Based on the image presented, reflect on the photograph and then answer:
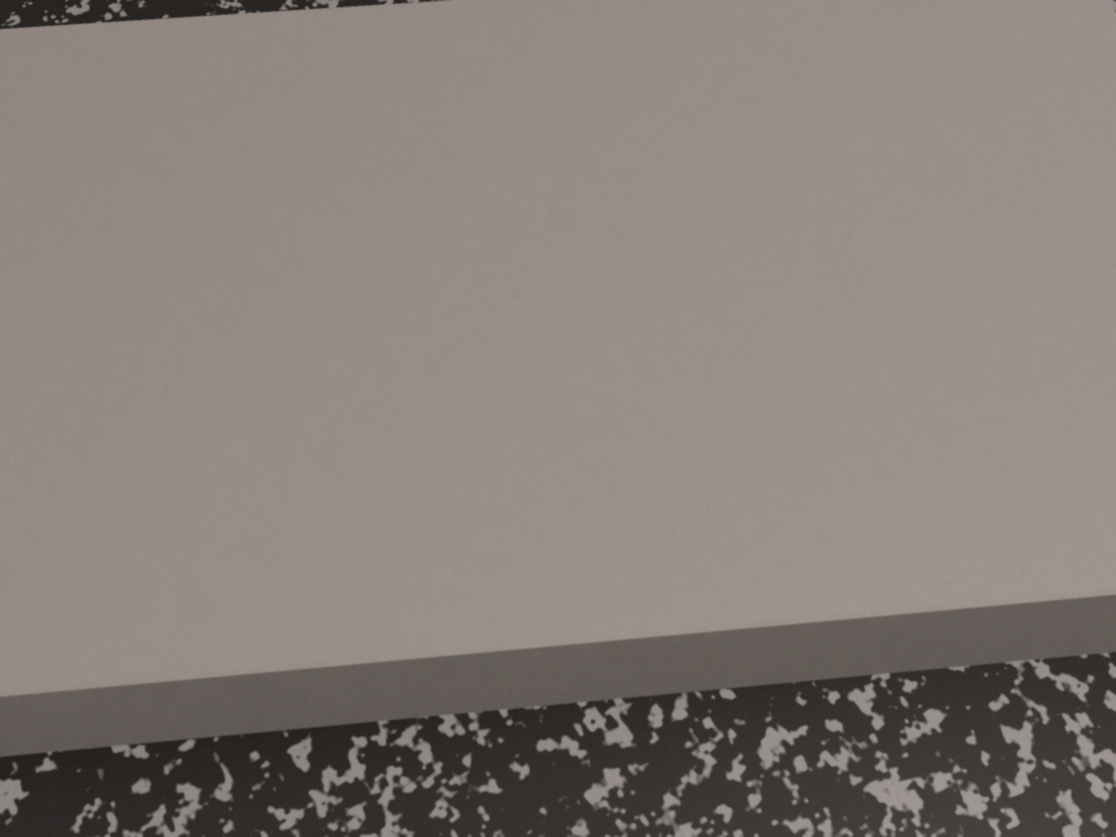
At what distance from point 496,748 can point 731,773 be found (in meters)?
0.043

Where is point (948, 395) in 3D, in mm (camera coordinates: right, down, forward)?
(71, -4, 243)

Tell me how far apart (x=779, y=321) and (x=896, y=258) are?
0.093ft

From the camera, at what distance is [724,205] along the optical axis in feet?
0.870

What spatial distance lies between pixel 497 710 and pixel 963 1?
0.186 metres

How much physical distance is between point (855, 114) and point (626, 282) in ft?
0.215

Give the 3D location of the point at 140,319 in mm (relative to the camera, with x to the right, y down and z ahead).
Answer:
(-79, -19, 250)

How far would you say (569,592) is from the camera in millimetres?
222

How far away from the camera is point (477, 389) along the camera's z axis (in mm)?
243

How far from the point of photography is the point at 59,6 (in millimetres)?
338

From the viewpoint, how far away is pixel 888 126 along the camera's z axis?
0.906 feet

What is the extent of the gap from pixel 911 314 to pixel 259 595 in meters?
0.130

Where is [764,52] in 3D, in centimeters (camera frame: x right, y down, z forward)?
(4.5, -7.9, 28.7)

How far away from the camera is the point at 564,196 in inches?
10.48

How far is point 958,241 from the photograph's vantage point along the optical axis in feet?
0.856

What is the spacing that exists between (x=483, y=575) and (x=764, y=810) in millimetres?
66

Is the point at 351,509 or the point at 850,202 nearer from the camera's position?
the point at 351,509

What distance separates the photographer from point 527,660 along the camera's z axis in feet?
0.731

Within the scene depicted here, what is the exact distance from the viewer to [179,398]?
0.241 m

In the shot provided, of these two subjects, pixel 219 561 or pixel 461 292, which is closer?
pixel 219 561
